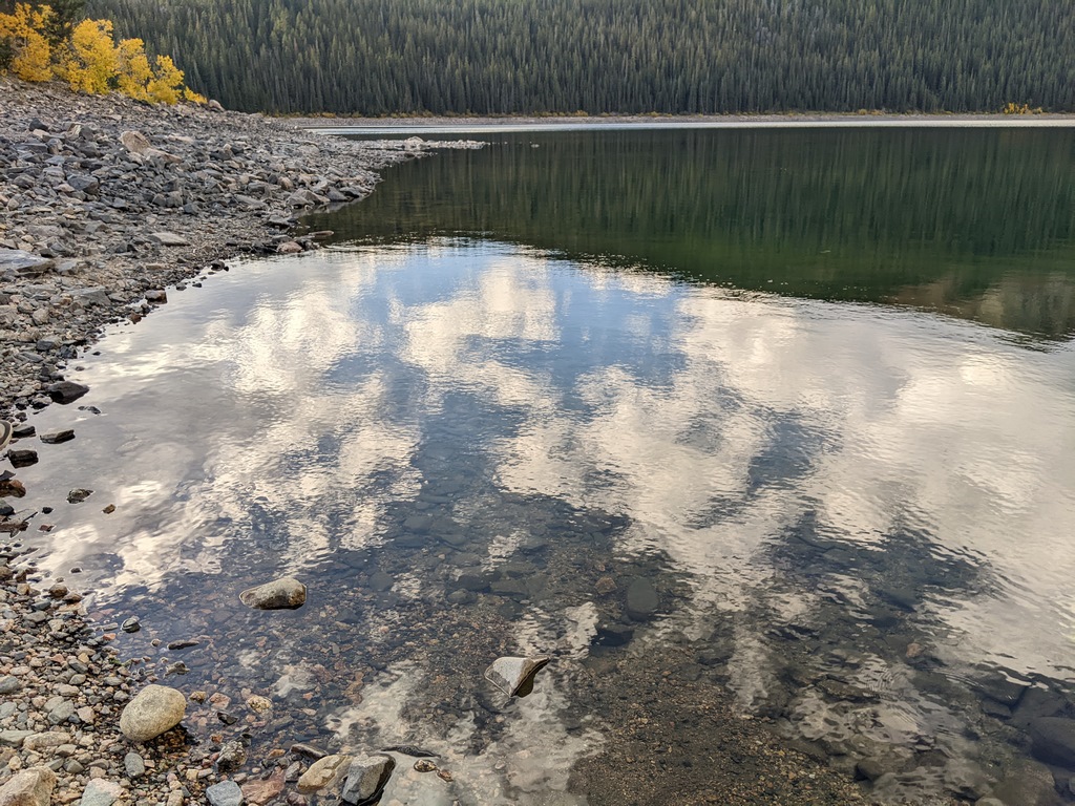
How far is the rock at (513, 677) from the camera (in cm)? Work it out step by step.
Endpoints: (486, 668), (543, 668)
Physical span ≈ 16.6 cm
Span in pixels = 543 − 486 = 57 px
Focal length ≈ 840 px
Depth = focal length × physical span / span in pixels = 840 × 16.6 / 57 = 244.6 cm
